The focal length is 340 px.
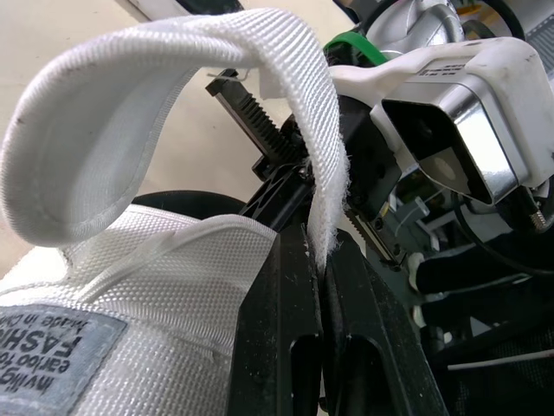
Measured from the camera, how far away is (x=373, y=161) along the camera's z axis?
0.461 feet

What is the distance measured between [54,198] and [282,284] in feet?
0.165

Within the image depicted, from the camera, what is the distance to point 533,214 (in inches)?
4.69

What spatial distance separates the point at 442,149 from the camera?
10.8cm

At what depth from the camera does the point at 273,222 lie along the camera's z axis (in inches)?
5.30

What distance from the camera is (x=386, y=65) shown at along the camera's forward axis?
0.422 feet

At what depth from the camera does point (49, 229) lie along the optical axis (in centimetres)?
7.7

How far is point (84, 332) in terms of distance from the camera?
74 mm

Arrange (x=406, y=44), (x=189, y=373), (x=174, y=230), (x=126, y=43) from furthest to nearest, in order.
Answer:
(x=406, y=44) → (x=174, y=230) → (x=189, y=373) → (x=126, y=43)

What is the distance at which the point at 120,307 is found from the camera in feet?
0.263

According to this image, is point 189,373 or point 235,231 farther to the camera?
point 235,231

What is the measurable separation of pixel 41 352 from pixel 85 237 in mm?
29

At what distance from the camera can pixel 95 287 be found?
8.2 cm

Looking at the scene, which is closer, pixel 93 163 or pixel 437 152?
pixel 93 163

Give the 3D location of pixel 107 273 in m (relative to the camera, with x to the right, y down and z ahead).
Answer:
(-0.043, 0.016, 0.085)

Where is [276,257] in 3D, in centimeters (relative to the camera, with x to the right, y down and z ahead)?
(0.0, 1.1, 7.6)

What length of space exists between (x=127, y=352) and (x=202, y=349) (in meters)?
0.017

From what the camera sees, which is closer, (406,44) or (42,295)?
(42,295)

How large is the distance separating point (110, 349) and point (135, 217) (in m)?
0.044

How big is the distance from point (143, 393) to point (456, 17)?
213 millimetres

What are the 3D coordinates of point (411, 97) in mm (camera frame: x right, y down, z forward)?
(41, -34, 104)

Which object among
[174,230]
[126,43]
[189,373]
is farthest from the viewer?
[174,230]
